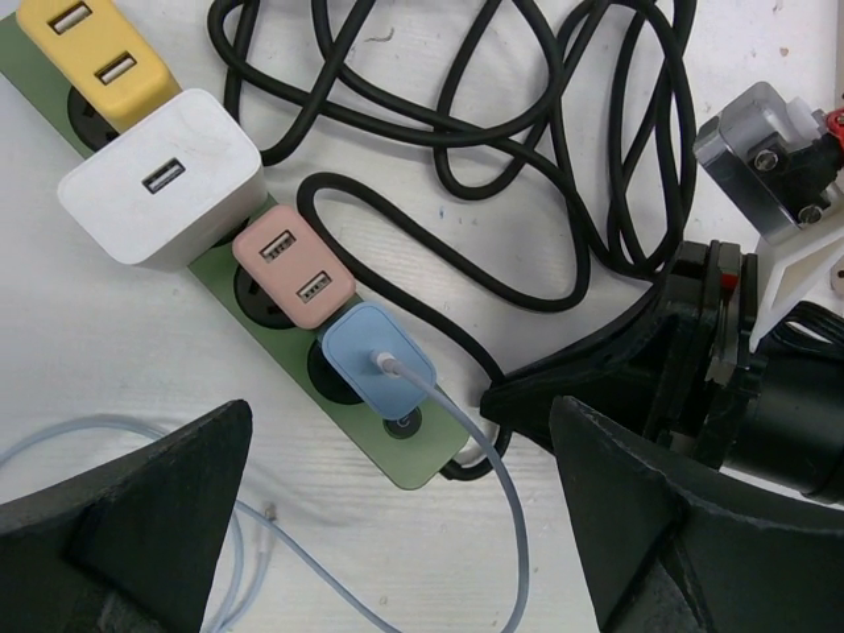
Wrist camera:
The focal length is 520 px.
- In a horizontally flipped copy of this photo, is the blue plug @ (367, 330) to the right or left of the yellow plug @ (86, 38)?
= left
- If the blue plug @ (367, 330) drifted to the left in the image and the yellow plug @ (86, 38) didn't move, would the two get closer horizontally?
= yes
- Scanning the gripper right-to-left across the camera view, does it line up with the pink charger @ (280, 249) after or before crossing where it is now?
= after
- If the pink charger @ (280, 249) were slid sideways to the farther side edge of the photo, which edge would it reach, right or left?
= right
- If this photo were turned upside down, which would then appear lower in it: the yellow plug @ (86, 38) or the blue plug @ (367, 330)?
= the yellow plug
